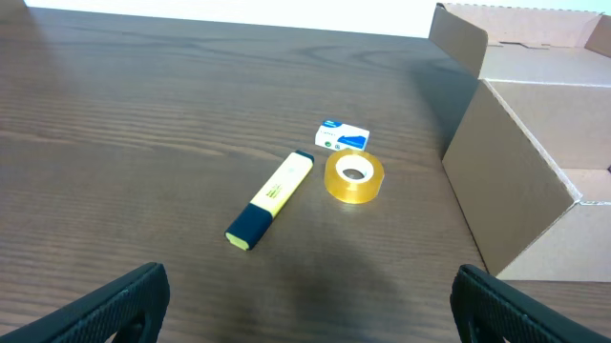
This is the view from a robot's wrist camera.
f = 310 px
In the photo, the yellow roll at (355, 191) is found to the right of the gripper.
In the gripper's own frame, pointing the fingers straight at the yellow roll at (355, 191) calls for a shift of 44 mm to the right and 67 mm down.
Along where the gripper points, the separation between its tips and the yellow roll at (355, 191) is 174 mm.
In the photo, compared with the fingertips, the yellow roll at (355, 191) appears higher.
